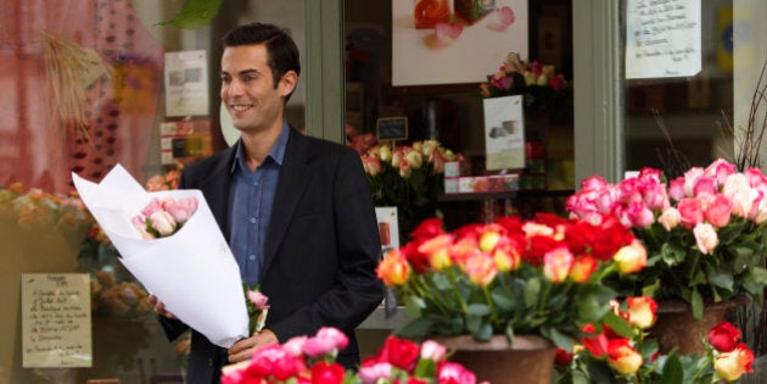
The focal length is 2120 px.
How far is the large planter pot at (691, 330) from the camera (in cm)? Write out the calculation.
Edges: (658, 306), (742, 303)
True size ≈ 16.9 cm
Size in pixels = √((742 - 658)² + (306 - 303)²) = 84 px
Depth = focal length × true size / size in pixels = 2120 × 16.9 / 84 = 426.5 cm
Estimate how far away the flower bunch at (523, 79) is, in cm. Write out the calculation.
Edges: (486, 77), (566, 92)
True size ≈ 27.4 cm
Size in pixels = √((566 - 486)² + (92 - 77)²) = 81 px
Depth = focal length × true size / size in pixels = 2120 × 27.4 / 81 = 717.1 cm
